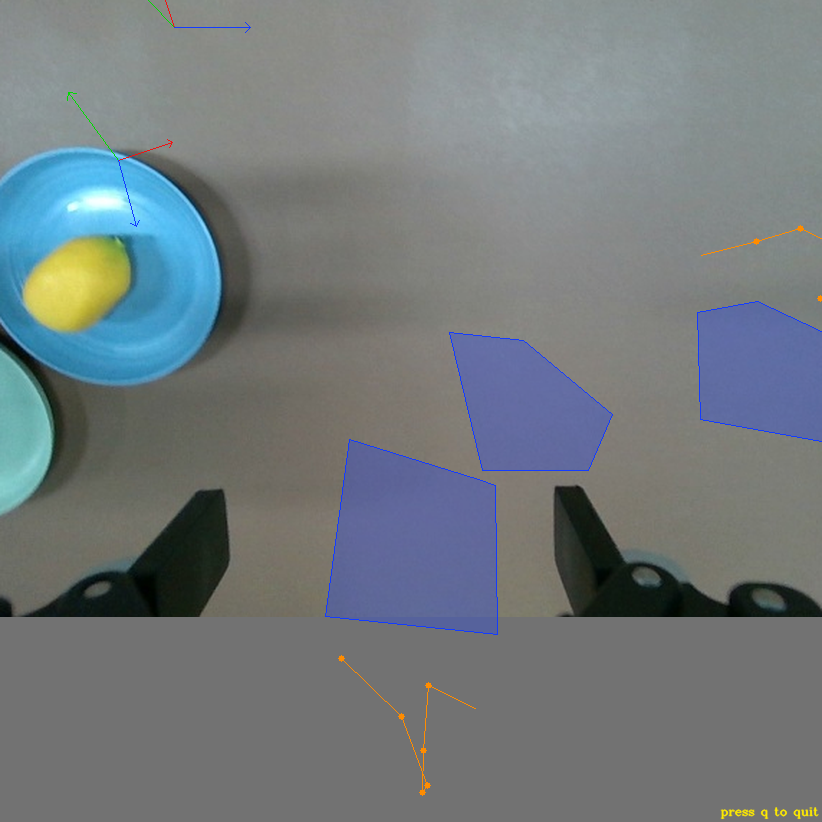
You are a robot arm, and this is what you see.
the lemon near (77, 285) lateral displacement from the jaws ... Left 25.6 cm.
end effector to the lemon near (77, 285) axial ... 26.7 cm.
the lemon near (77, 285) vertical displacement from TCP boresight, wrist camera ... Up 3.5 cm.
